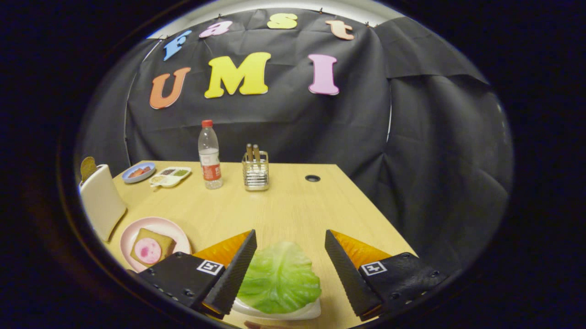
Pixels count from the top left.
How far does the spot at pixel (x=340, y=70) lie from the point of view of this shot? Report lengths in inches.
about 25.1 in
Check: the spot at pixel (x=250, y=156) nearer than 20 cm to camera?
no
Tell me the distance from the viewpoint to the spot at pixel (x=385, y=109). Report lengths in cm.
about 70.1 cm
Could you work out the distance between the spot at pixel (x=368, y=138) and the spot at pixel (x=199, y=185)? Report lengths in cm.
about 87.2 cm
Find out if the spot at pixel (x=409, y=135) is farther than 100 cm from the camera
no
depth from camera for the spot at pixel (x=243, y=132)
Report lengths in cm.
about 72.2 cm
